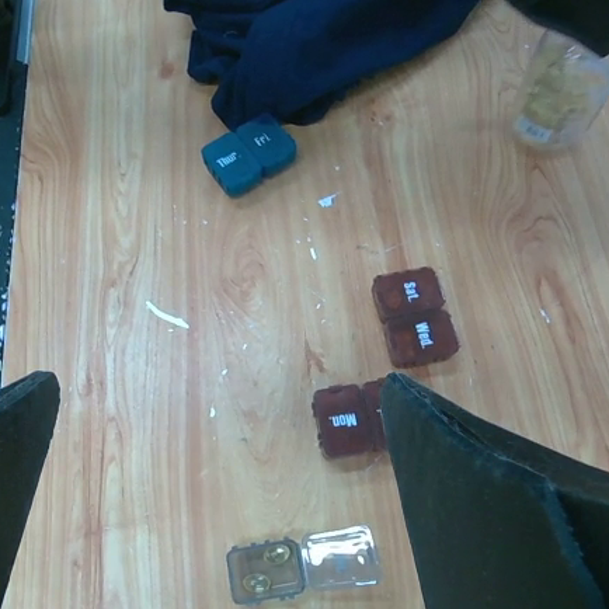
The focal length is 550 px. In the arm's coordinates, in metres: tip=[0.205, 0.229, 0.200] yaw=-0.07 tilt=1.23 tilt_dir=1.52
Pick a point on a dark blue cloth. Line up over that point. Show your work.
Dark blue cloth: pixel (330, 27)
Where the gripper would land: (243, 461)
Offset right in the image: about 0.060 m
Offset up in the image: about 0.277 m
Image right, in the arm's axes = (cos(yaw), sin(yaw)) = (cos(-0.07), sin(-0.07)) = (0.998, -0.070)
Image up, in the arm's axes = (-sin(yaw), cos(yaw)) = (0.070, 0.998)
Move = offset right * image right + offset up * image up = 0.060 * (0.998, -0.070) + 0.277 * (0.070, 0.998) = (0.079, 0.272) m
New position = tip + move = (0.205, 0.229) + (0.079, 0.272) = (0.284, 0.501) m
Length of the move = sqrt(0.079^2 + 0.272^2) = 0.283 m
Lined up to begin with (within 0.02 m)? 0.283 >= 0.02, so no
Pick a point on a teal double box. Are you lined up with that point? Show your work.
Teal double box: pixel (247, 153)
Where the gripper would land: (243, 461)
Offset right in the image: about 0.003 m
Offset up in the image: about 0.202 m
Image right, in the arm's axes = (cos(yaw), sin(yaw)) = (cos(-0.07), sin(-0.07)) = (0.998, -0.070)
Image up, in the arm's axes = (-sin(yaw), cos(yaw)) = (0.070, 0.998)
Move = offset right * image right + offset up * image up = 0.003 * (0.998, -0.070) + 0.202 * (0.070, 0.998) = (0.017, 0.201) m
New position = tip + move = (0.205, 0.229) + (0.017, 0.201) = (0.222, 0.430) m
Length of the move = sqrt(0.017^2 + 0.201^2) = 0.202 m
Lined up (within 0.02 m)? 0.202 >= 0.02, so no
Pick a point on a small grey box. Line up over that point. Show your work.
Small grey box: pixel (267, 570)
Where the gripper would land: (243, 461)
Offset right in the image: about 0.014 m
Offset up in the image: about -0.058 m
Image right, in the arm's axes = (cos(yaw), sin(yaw)) = (cos(-0.07), sin(-0.07)) = (0.998, -0.070)
Image up, in the arm's axes = (-sin(yaw), cos(yaw)) = (0.070, 0.998)
Move = offset right * image right + offset up * image up = 0.014 * (0.998, -0.070) + (-0.058) * (0.070, 0.998) = (0.010, -0.059) m
New position = tip + move = (0.205, 0.229) + (0.010, -0.059) = (0.215, 0.170) m
Length of the move = sqrt(0.010^2 + (-0.059)^2) = 0.060 m
Lined up to begin with (within 0.02 m)? 0.060 >= 0.02, so no
